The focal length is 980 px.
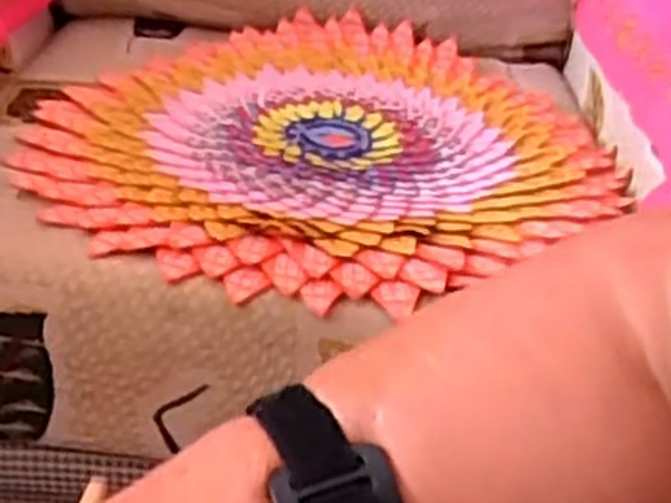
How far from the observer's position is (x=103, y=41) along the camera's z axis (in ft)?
3.17

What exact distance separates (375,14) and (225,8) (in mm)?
150

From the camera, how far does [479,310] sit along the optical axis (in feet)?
1.06

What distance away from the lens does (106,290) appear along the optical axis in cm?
57.9

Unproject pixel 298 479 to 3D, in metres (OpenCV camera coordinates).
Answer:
(-0.011, 0.067, 0.288)

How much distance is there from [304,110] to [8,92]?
265mm

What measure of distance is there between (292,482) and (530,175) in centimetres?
49.9

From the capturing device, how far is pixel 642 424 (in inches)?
11.77

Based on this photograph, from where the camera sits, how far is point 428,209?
2.233 feet

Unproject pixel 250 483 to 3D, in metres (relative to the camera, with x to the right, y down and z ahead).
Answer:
(-0.025, 0.068, 0.287)

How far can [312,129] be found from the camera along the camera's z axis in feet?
2.56

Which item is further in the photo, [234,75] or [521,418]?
[234,75]

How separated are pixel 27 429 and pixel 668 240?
435 millimetres

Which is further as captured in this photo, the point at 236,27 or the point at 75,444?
the point at 236,27

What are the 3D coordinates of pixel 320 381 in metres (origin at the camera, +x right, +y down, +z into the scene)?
(-0.005, 0.042, 0.315)

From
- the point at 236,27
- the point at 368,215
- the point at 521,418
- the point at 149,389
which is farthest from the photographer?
the point at 236,27

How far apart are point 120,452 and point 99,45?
477mm

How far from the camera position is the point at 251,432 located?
0.989 ft

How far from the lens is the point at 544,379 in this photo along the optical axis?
11.84 inches

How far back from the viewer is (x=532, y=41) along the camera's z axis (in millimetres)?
987

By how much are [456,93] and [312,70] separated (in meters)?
0.14

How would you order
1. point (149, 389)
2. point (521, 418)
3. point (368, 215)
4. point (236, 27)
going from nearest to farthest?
1. point (521, 418)
2. point (149, 389)
3. point (368, 215)
4. point (236, 27)

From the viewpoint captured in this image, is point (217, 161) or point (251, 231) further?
point (217, 161)
